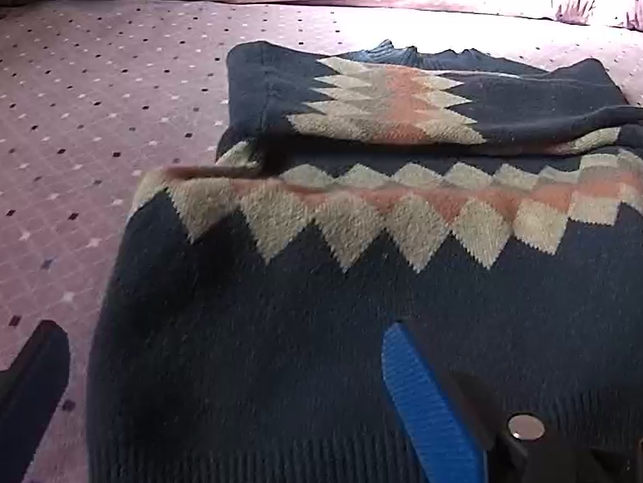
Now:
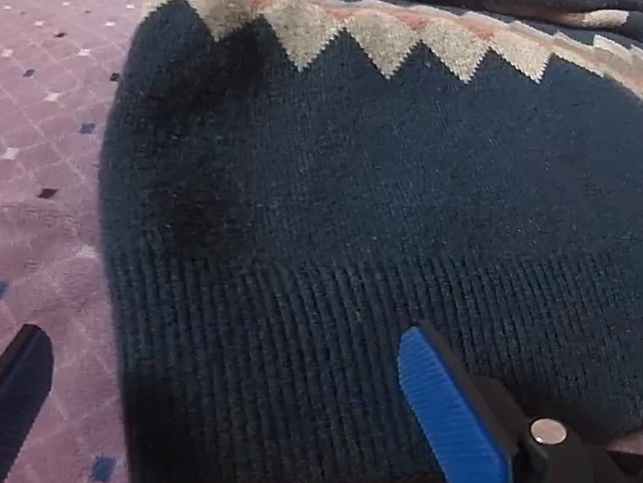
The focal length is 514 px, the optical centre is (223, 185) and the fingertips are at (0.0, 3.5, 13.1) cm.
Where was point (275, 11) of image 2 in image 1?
[251, 201]
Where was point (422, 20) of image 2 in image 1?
[392, 201]
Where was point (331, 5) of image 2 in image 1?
[309, 188]
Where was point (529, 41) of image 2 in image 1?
[495, 214]
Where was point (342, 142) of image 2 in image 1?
[286, 345]
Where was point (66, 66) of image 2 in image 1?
[78, 260]
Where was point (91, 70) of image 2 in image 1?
[101, 265]
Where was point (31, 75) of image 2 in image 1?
[49, 267]
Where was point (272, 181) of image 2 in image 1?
[221, 383]
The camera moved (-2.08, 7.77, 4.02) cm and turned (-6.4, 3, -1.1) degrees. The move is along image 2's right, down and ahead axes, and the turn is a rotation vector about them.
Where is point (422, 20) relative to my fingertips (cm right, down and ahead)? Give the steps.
Same point in image 1: (392, 201)
Lens distortion: too large to triangulate
Depth by eye ≈ 26.0 cm
Right of the camera ≈ 11.1 cm
Down from the camera ≈ -9.2 cm
From the fingertips = (right, down, depth) - fingertips = (11.1, -9.2, 26.0) - (0.0, 3.5, 13.1) = (11.1, -12.7, 12.9) cm
Would the fingertips close on that exact spot? no
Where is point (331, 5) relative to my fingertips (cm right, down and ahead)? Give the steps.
Same point in image 1: (309, 188)
Lens distortion: too large to triangulate
Depth by eye ≈ 26.4 cm
Right of the camera ≈ 5.9 cm
Down from the camera ≈ -9.8 cm
From the fingertips = (right, down, depth) - fingertips = (5.9, -9.8, 26.4) - (0.0, 3.5, 13.1) = (5.9, -13.3, 13.3) cm
Would the fingertips close on that exact spot? no
